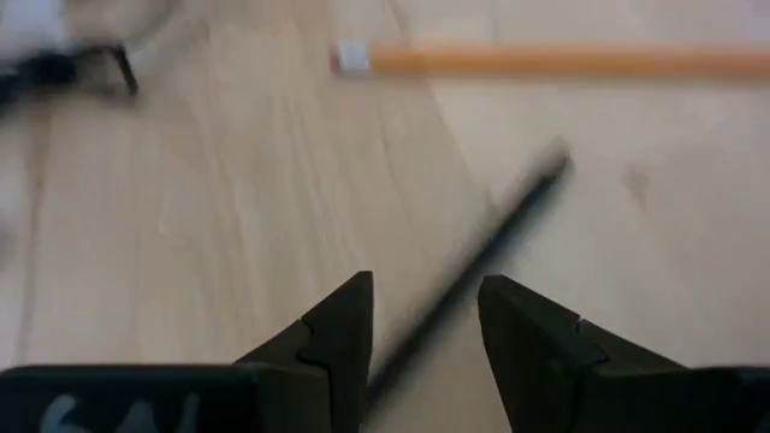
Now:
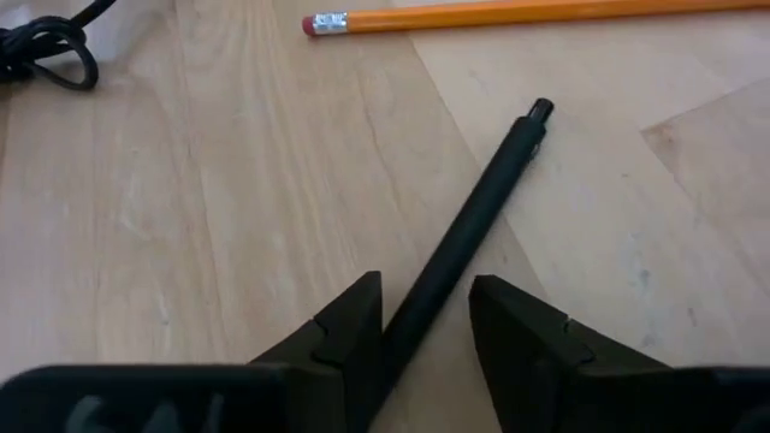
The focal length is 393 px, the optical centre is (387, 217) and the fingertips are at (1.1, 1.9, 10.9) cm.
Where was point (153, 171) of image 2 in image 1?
[188, 182]
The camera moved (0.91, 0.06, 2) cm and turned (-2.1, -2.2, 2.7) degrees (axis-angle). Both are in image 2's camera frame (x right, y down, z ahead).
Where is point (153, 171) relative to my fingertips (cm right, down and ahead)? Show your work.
Match in image 1: (188, 182)
Lens distortion: small
Without the rotation = (188, 182) rotated by (2.1, 2.2, -2.7) degrees = (204, 177)
Disparity in x = 204 − 153 = 51 px
Pixels from centre = 204 − 387 = -183 px
Depth = (focal length × move right − pixels from centre × move ahead) ÷ disparity = (393 × 0.91 − (-183) × 2) ÷ 51 = (357.63 − (-366)) ÷ 51 = 723.63 ÷ 51 = 14.2 cm
Right of the camera = (x − centre x) × depth ÷ focal length = (153 − 387) × 14.2 ÷ 393 = -8.5 cm
Down from the camera = (y − centre y) × depth ÷ focal length = (171 − 217) × 14.2 ÷ 393 = -1.7 cm
From the fingertips = (right, down, depth) − fingertips = (-8.5, -1.7, 14.2) − (1.1, 1.9, 10.9) = (-9.6, -3.6, 3.3) cm
Would closing now pinch that exact spot? no
